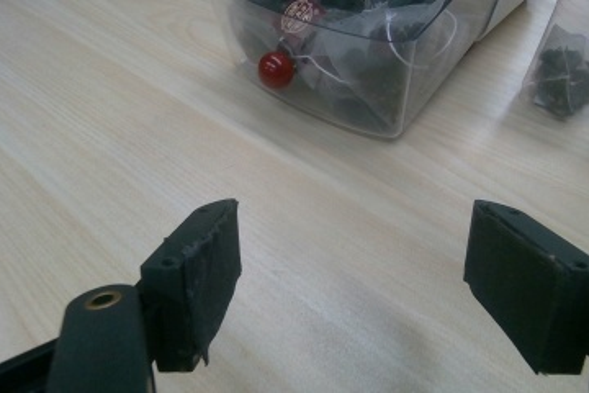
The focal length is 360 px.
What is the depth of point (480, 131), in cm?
19.4
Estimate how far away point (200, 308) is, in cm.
7.1
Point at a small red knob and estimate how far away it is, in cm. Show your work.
Pixel: (275, 64)
Endpoints: (259, 70), (293, 70)
Size in the image = 293 - 259 = 34 px
Actual size ≈ 1.6 cm
Depth = focal length · actual size / size in the image = 360 · 1.6 / 34 = 16.9 cm
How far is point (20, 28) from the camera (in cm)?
24.8
